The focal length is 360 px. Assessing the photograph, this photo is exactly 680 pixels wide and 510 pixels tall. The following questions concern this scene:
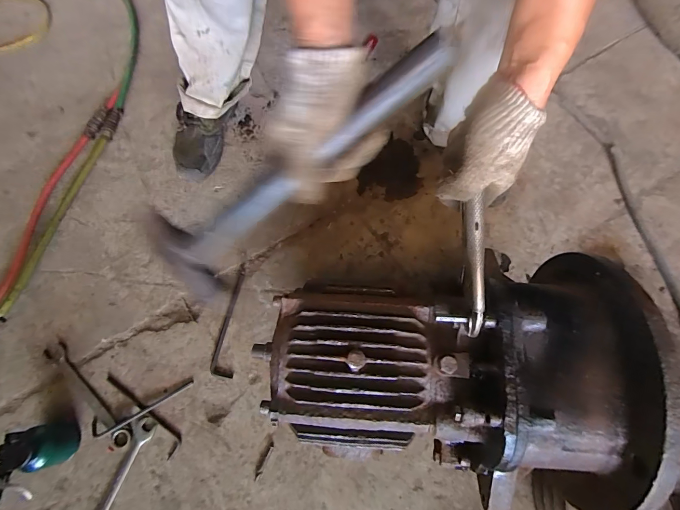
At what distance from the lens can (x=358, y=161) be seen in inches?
12.91

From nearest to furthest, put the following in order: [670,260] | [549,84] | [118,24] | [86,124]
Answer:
[549,84] → [670,260] → [86,124] → [118,24]

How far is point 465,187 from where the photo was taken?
33.9 centimetres

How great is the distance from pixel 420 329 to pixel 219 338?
38.0 cm

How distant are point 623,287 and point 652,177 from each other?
55.5 cm

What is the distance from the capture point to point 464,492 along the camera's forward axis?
22.14 inches

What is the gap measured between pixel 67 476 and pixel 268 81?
32.97 inches

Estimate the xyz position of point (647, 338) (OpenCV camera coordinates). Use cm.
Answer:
(28.7, 7.8, 33.2)

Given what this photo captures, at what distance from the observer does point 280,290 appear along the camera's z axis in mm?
664

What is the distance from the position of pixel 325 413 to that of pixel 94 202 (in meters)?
0.638

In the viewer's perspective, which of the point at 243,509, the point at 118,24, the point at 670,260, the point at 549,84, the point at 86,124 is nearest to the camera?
the point at 549,84

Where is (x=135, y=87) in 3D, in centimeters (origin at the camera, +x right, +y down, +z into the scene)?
(-46.7, -38.2, 81.5)

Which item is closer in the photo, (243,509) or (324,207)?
(243,509)

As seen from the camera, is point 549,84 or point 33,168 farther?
point 33,168

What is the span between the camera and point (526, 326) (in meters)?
0.376

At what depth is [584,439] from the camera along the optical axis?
35.1 centimetres

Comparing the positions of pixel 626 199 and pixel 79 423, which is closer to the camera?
pixel 79 423

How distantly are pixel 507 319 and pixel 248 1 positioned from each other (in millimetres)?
556

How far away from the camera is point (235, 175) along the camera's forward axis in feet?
2.453

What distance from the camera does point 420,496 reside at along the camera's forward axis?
0.561m

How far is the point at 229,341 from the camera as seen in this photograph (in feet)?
2.092

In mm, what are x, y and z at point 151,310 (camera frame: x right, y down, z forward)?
(-351, 103, 662)

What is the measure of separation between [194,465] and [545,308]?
0.571 m
